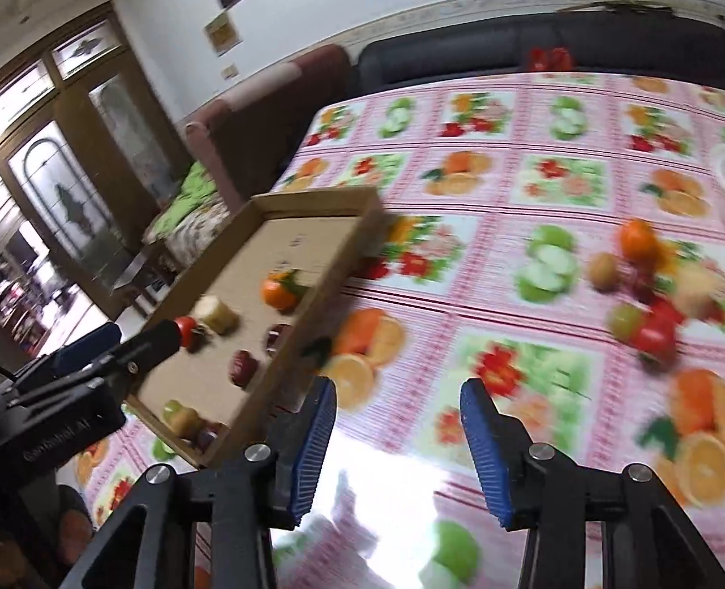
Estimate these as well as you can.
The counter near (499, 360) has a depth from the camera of 21.0 cm.
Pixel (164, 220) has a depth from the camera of 214.7 cm.
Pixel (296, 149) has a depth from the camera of 146.5 cm.
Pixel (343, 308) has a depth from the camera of 29.9 cm.
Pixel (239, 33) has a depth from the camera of 179.0 cm.
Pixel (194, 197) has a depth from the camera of 210.6 cm.
